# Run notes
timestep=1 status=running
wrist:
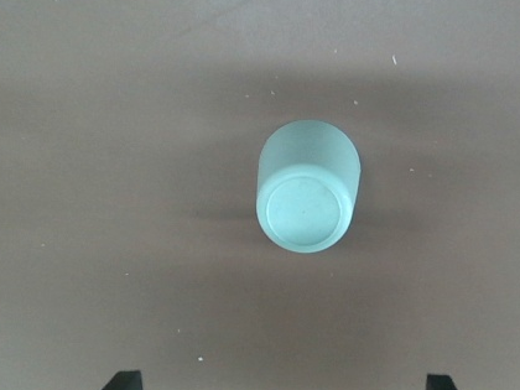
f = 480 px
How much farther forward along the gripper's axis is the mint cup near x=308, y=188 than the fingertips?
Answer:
4.6 in.
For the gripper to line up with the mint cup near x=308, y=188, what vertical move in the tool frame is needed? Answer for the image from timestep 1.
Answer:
Up by 2.3 in.
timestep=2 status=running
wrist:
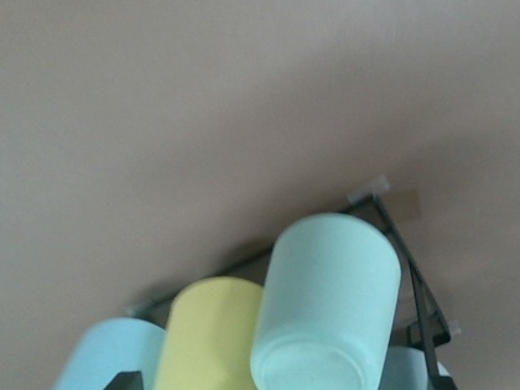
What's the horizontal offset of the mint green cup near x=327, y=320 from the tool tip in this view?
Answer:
Right by 0.5 in.
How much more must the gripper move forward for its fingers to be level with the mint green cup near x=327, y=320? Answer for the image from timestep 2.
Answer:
1.7 in.
